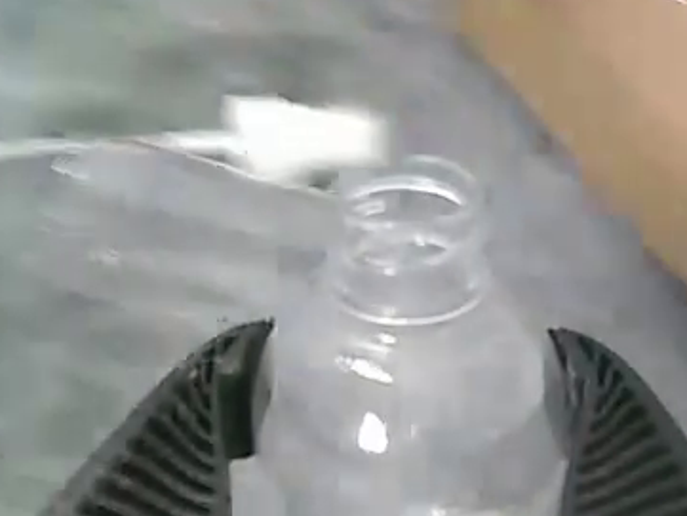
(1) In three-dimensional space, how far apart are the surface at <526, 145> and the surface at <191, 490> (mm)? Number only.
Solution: 234
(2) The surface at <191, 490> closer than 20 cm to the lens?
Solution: Yes
